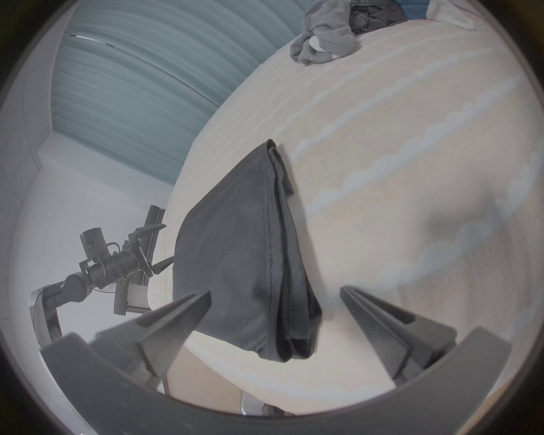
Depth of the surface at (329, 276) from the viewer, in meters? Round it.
0.10m
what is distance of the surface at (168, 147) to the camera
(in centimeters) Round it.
157cm
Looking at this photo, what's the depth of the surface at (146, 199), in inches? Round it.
72in
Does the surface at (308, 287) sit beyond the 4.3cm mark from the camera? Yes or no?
yes
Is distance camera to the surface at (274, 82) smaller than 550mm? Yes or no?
yes
